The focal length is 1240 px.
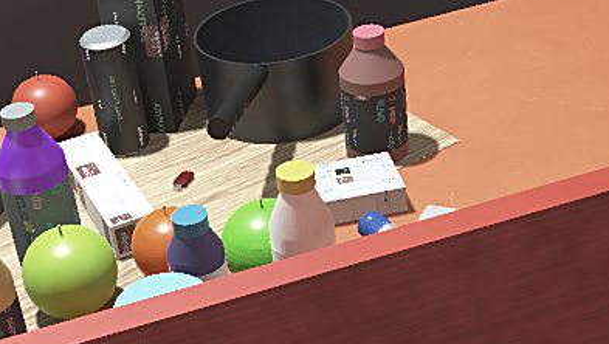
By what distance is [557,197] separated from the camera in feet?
2.152

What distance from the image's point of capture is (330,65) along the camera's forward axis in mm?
1286

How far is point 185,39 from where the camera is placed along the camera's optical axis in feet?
4.507

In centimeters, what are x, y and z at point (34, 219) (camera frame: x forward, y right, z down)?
(108.8, -24.0, 4.2)

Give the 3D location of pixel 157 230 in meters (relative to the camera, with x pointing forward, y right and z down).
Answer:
(1.075, -0.128, 0.051)

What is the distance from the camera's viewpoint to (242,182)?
49.16 inches

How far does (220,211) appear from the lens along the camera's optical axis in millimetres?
1206

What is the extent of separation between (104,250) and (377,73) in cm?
32.3

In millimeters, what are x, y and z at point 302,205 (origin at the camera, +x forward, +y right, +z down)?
(954, -1, 26)

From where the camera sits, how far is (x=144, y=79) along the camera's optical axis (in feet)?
4.327

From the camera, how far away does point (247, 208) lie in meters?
1.073

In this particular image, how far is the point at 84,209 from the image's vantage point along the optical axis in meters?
1.233

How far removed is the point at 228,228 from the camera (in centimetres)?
106.9
